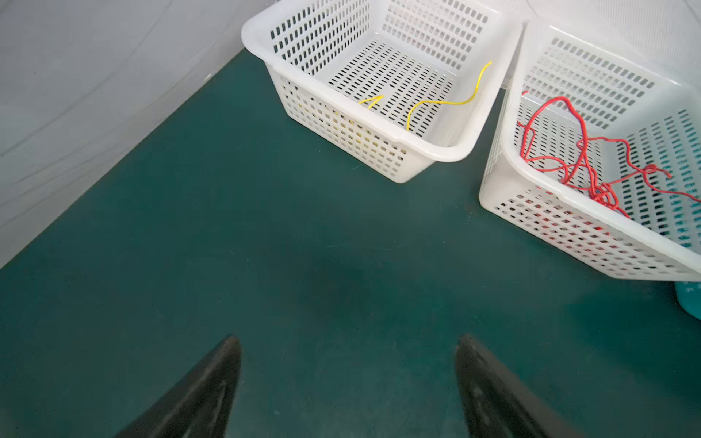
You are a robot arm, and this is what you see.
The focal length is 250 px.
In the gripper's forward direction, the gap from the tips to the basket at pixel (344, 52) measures 41.5 cm.
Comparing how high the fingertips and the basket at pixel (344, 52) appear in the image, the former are lower.
